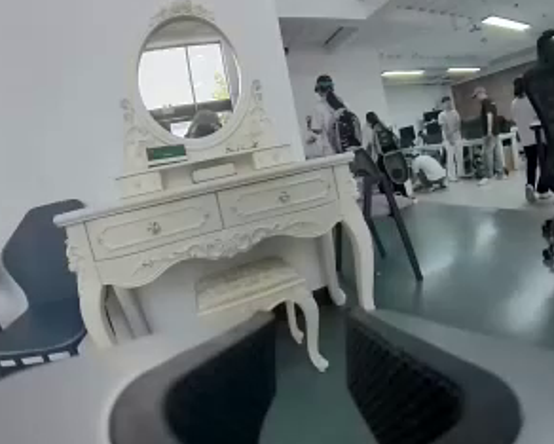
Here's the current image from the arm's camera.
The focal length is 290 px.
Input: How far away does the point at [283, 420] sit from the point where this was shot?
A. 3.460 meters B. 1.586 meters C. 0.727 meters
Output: C
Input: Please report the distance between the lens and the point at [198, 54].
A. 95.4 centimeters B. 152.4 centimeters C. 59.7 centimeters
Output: A
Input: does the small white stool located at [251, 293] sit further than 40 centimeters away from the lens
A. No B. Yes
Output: B
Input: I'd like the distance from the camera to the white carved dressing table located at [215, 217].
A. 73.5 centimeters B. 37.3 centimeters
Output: A
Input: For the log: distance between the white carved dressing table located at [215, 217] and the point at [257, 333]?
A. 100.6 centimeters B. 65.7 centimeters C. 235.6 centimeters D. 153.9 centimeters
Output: B
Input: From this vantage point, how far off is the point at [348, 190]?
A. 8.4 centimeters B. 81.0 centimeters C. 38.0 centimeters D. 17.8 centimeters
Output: B
